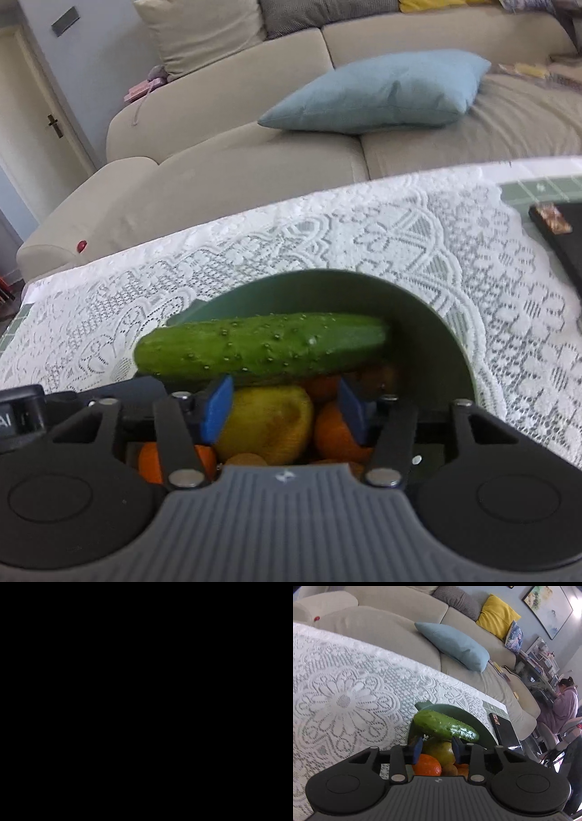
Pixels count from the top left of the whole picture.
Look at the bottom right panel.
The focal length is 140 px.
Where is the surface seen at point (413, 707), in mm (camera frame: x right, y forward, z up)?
(-60, 325, -2)

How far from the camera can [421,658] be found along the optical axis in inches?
21.23

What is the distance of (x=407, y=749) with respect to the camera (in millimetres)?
100

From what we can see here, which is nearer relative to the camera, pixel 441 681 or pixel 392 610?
pixel 441 681

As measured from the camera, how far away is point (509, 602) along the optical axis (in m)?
0.98

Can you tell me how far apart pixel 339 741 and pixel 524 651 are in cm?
199.6

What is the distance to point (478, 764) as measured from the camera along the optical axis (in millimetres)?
73

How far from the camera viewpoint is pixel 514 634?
1113mm

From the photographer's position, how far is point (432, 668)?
507 millimetres

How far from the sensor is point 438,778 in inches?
2.40

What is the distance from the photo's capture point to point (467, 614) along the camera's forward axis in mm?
1014

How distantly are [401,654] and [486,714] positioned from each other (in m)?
0.40

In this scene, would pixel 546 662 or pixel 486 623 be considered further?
pixel 546 662

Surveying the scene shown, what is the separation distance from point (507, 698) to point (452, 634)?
52.4 cm

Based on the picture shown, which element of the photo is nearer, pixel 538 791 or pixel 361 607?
pixel 538 791

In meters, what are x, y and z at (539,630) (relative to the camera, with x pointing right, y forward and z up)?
(1.335, 1.171, 0.996)

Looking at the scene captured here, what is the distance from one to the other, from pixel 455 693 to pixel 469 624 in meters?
0.94
